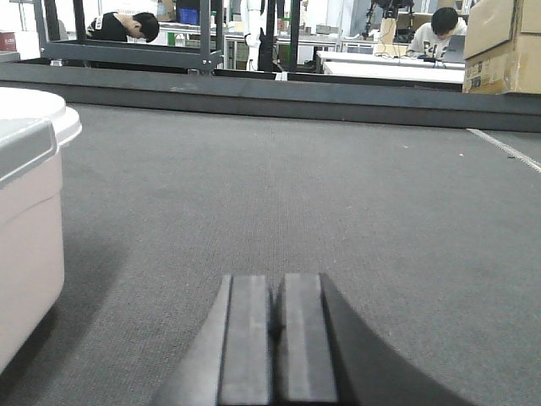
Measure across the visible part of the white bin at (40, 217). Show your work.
Physical size: about 18.1 cm
Endpoints: (40, 91), (40, 320)
Size in the image = 320 - 91 = 229 px
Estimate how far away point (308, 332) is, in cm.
8.8
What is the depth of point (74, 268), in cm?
37.7
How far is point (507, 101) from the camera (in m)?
0.928
